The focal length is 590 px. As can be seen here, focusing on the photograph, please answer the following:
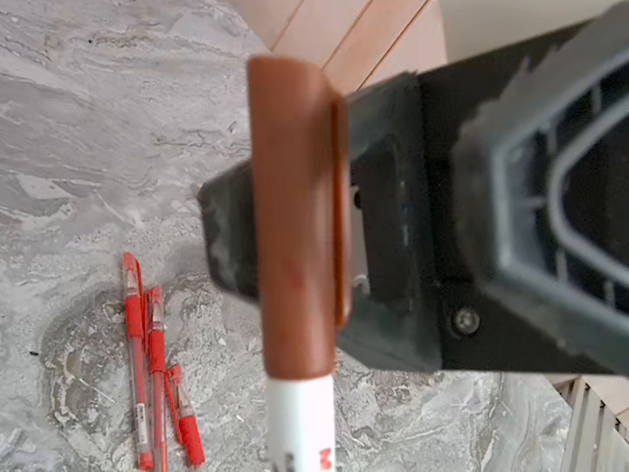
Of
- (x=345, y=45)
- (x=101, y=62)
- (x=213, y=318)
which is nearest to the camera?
(x=213, y=318)

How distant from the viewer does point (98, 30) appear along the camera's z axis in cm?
57.4

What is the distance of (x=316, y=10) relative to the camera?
81.2 centimetres

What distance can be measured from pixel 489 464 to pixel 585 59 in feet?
1.72

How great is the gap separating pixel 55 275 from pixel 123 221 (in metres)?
0.08

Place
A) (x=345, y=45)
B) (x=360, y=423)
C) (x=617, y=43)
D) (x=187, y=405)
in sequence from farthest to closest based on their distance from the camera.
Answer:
(x=345, y=45) → (x=360, y=423) → (x=187, y=405) → (x=617, y=43)

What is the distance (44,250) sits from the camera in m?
0.39

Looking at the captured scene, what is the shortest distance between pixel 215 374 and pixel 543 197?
36.2 centimetres

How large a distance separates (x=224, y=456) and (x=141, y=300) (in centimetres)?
11.5

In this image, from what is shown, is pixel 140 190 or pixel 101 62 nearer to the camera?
pixel 140 190

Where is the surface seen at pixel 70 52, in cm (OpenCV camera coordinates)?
(-21.2, -14.4, 53.0)

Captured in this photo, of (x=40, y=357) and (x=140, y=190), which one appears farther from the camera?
(x=140, y=190)

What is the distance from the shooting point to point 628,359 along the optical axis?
0.305 feet

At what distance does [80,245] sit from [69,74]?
17.2 centimetres

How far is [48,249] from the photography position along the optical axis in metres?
0.39

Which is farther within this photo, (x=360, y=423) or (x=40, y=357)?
(x=360, y=423)

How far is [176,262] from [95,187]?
3.11 inches

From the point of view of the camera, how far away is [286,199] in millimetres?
84

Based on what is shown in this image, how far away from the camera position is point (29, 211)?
0.40 m

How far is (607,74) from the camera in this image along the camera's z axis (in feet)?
0.31

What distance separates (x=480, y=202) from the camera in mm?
68

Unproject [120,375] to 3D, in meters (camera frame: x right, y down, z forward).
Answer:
(-0.124, 0.085, 0.364)

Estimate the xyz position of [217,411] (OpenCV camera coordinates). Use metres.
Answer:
(-0.067, 0.114, 0.392)
